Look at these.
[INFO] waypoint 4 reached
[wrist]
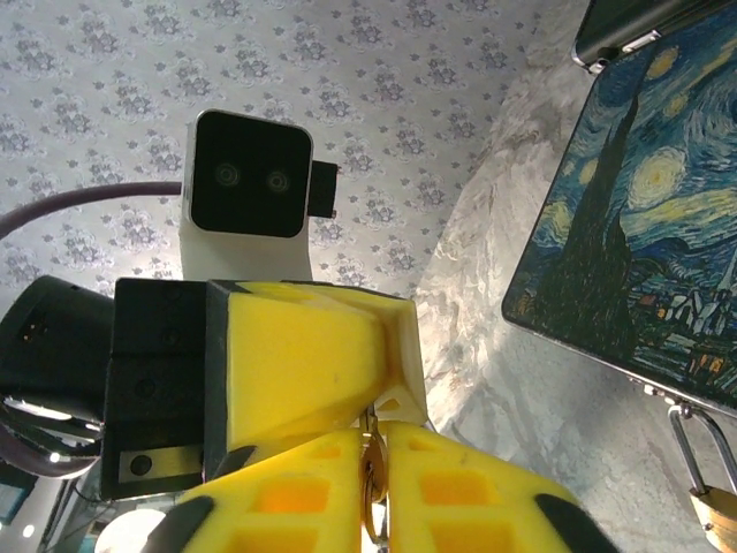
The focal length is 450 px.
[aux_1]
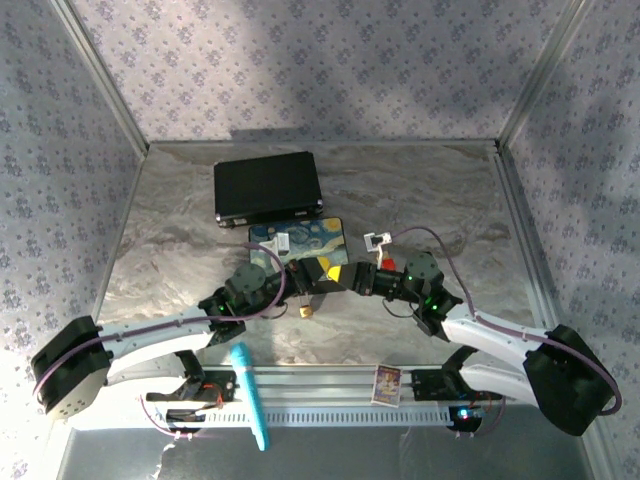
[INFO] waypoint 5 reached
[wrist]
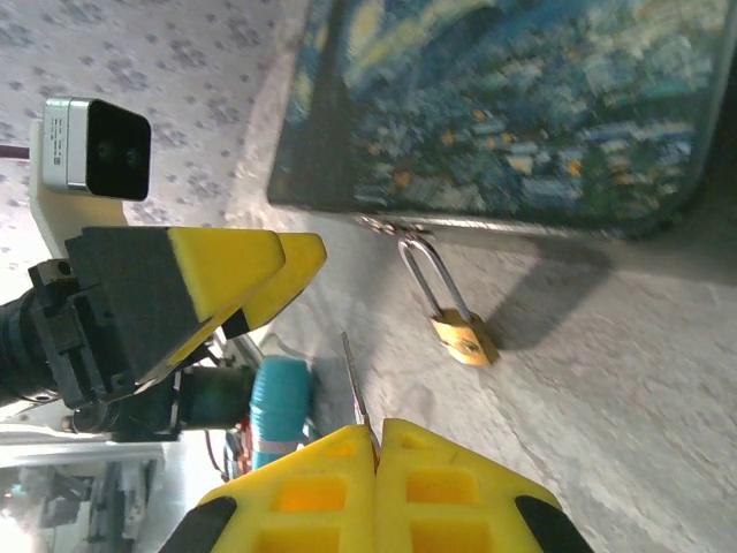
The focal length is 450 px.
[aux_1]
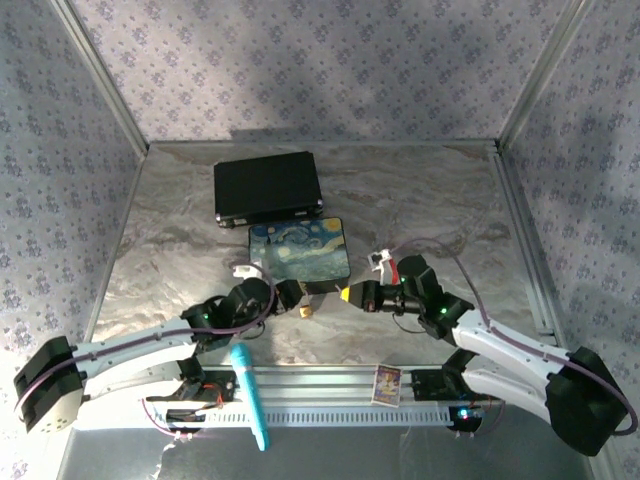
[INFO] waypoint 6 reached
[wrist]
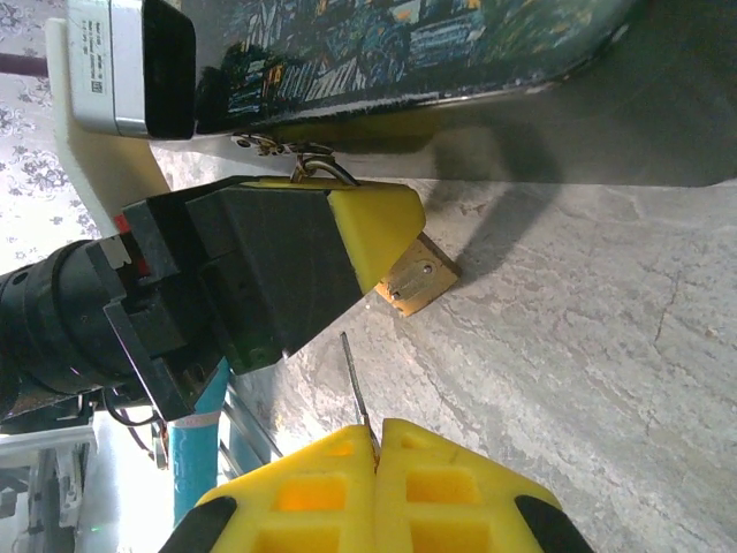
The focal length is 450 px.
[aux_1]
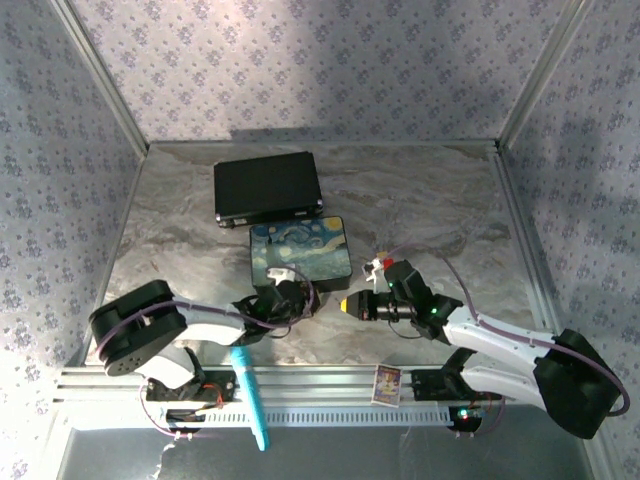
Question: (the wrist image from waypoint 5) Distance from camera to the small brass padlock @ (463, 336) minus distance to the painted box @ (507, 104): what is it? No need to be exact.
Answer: 85 mm farther.

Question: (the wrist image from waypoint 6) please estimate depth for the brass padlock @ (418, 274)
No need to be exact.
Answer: About 177 mm.

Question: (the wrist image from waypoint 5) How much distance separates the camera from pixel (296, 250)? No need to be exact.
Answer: Roughly 233 mm from the viewpoint.

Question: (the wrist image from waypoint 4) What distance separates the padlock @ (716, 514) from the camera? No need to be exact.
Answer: Around 189 mm.

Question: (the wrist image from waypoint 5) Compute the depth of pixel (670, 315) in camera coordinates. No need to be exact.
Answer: 161 mm.

